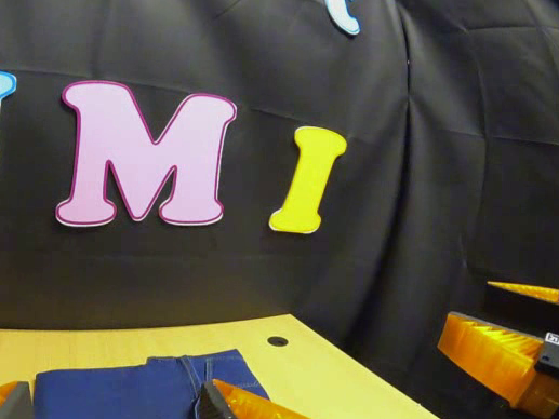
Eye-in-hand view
Find the depth of the spot at (146,350). In cm, please.
=> 65.1
Which is the far one, the spot at (356,349) or the spot at (135,198)?
=> spot at (356,349)
Looking at this photo, would you say the spot at (16,76) is nearer to the camera than the spot at (302,238)? (Y/N)
=> Y
Estimate how far from the lens the spot at (347,12) is. In cm, please.
=> 84.5
Can you estimate how far the spot at (317,52) is from the spot at (347,12) (cm)?
=> 23.0
How much distance separates the camera from the spot at (317,52) (cm)?
=> 80.3
